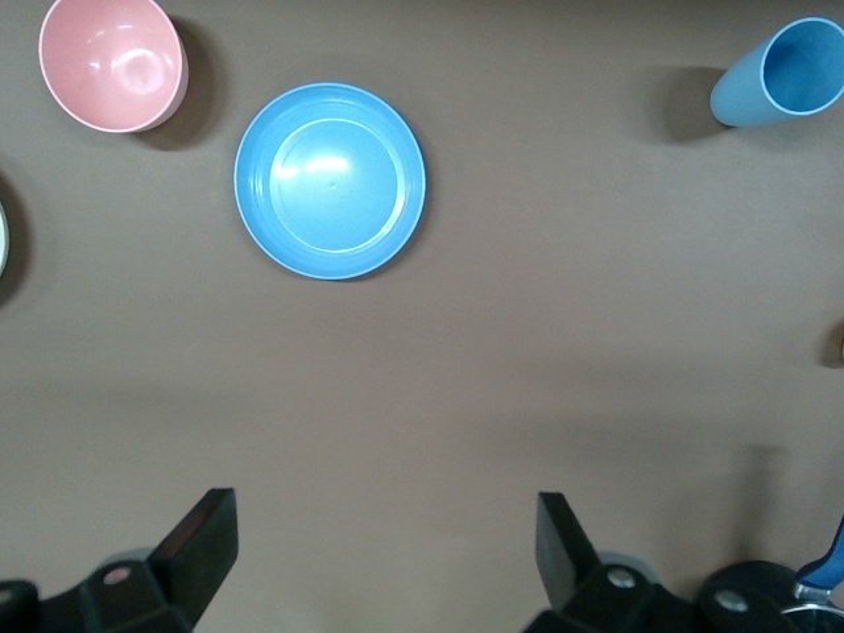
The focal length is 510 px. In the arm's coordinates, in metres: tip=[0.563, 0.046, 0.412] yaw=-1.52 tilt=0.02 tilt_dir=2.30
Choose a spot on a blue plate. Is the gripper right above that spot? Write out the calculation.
Blue plate: at (330, 170)
Going straight down, the gripper lands at: (418, 324)
Error right in the picture ≈ -0.092 m
Error up in the picture ≈ 0.167 m
Picture right, in the arm's axes = (cos(yaw), sin(yaw)) = (cos(-1.52), sin(-1.52)) = (0.051, -0.999)
Picture up, in the arm's axes = (-sin(yaw), cos(yaw)) = (0.999, 0.051)
Move = error right × picture right + error up × picture up = -0.092 × (0.051, -0.999) + 0.167 × (0.999, 0.051) = (0.162, 0.100) m
Target = tip + move = (0.563, 0.046) + (0.162, 0.100) = (0.725, 0.146) m
Length of the move = √(0.162² + 0.100²) = 0.190 m
Lined up (within 0.02 m)? 0.190 ≥ 0.02, so no
